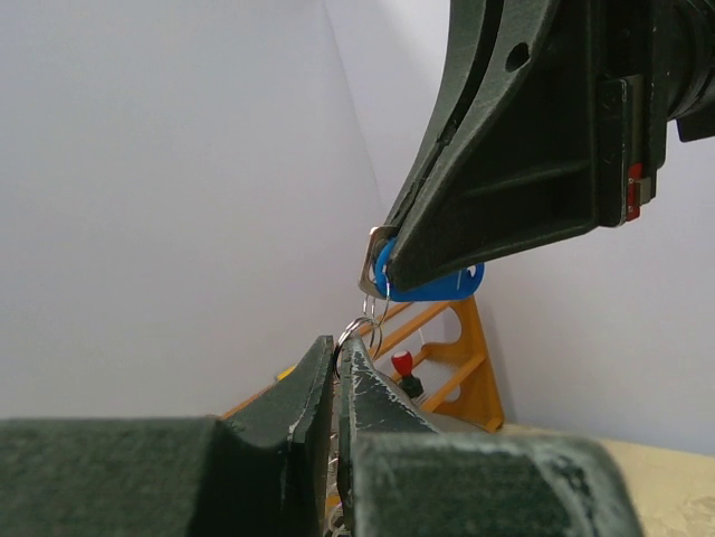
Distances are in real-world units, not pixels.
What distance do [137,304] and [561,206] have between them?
56.9cm

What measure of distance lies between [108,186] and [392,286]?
556 mm

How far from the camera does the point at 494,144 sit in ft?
0.474

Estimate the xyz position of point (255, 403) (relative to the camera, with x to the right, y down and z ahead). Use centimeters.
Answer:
(-2.2, 2.7, 8.9)

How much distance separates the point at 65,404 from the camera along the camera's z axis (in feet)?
1.691

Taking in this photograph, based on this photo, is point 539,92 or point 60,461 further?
point 539,92

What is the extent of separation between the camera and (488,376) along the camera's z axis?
81.3cm

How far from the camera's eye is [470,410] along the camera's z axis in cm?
87.2

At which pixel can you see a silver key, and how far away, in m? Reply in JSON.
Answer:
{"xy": [371, 256], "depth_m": 0.144}

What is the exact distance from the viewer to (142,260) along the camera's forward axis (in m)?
0.589

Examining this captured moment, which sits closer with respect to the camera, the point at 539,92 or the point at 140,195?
the point at 539,92

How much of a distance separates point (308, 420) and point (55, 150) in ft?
1.975

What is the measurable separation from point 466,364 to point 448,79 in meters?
0.696

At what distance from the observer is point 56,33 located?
0.532 m

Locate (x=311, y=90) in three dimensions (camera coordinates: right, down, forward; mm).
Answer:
(-99, -348, 828)

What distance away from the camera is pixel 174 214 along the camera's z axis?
624mm

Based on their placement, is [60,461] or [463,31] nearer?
[60,461]

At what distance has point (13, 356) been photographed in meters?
0.486
